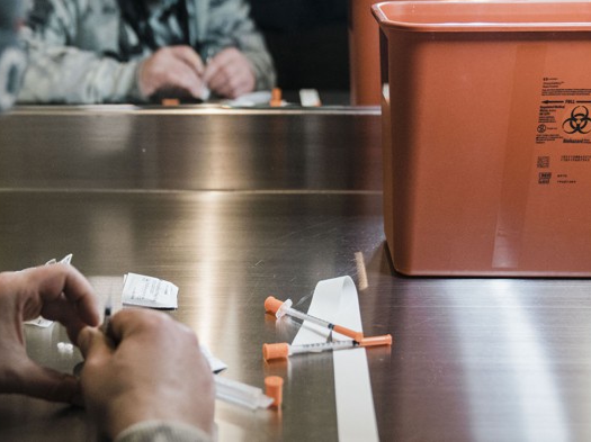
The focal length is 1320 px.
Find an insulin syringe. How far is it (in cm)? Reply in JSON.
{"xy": [320, 346], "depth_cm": 121.2}
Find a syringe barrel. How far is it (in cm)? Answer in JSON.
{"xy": [320, 346], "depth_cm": 121.2}
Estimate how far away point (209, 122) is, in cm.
166.0
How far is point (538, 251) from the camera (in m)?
1.352
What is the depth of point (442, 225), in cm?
134.7
